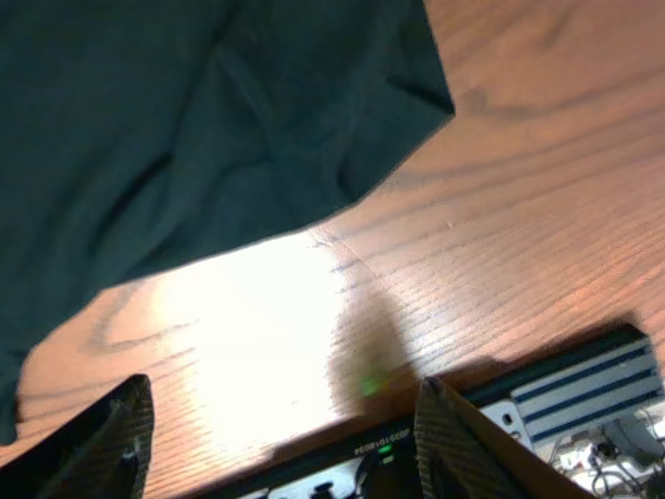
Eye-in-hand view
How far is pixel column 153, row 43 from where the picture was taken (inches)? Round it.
10 inches

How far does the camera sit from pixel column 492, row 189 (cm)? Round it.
31 centimeters

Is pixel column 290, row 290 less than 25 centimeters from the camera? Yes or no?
no

